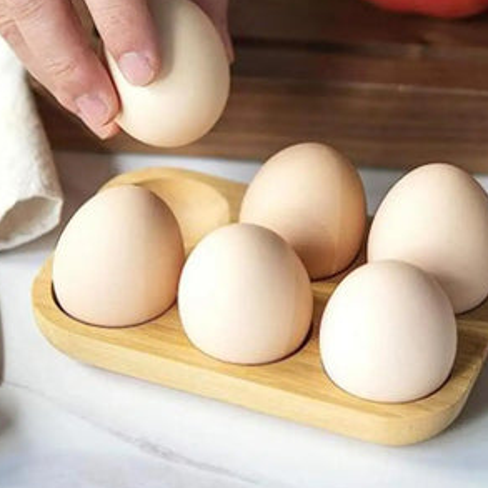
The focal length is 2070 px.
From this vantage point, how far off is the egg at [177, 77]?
About 69.3 cm.

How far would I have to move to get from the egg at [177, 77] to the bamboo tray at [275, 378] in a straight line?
About 10.7 cm.

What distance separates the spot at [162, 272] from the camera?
About 68.1 cm.

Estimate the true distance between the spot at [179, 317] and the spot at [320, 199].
About 6.2 cm.

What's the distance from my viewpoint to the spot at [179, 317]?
About 68.9 cm.

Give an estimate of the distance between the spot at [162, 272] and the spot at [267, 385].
About 5.2 cm.

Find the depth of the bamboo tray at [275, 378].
About 66.4 cm.

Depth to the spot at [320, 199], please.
About 69.5 cm.

